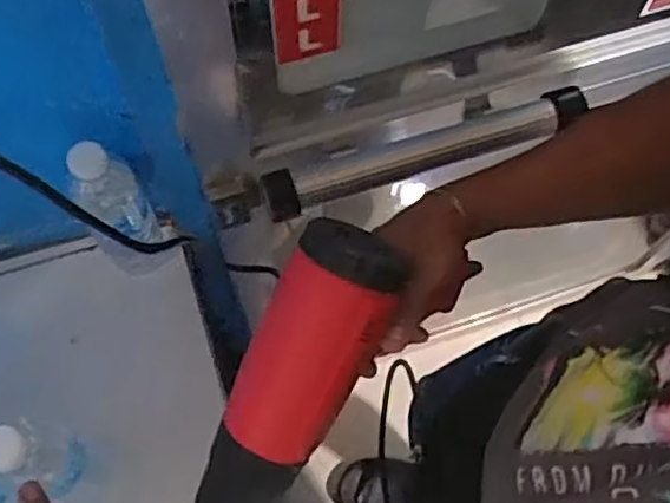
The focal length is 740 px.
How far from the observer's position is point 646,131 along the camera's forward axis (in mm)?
524

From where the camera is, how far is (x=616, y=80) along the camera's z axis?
0.745m

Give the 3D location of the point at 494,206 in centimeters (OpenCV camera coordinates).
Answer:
(11.9, -3.4, 55.7)

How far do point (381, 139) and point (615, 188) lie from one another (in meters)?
0.217

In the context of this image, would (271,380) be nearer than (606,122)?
Yes

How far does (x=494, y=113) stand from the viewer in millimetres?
685

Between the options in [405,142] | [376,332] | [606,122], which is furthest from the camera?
[405,142]

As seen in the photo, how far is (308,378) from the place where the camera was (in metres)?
0.474

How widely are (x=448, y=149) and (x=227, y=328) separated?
0.594 m

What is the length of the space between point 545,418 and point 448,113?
1.093 feet

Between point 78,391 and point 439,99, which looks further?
point 78,391

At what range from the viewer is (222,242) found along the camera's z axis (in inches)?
33.88

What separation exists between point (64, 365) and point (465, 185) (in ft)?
1.616

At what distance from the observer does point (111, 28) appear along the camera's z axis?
0.507m

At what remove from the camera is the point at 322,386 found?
1.553 ft

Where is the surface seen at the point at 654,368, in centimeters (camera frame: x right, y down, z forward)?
(16.4, 6.0, 38.8)

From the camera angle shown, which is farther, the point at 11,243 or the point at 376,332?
the point at 11,243

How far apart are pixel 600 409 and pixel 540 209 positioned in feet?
0.608

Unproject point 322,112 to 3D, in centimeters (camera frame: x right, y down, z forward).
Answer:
(-1.2, -12.9, 69.1)

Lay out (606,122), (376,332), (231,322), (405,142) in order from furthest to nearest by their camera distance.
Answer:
(231,322)
(405,142)
(606,122)
(376,332)

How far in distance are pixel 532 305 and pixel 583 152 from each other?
4.016 ft

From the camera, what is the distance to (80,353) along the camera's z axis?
0.803 m

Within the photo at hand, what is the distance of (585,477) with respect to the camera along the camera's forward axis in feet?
1.313
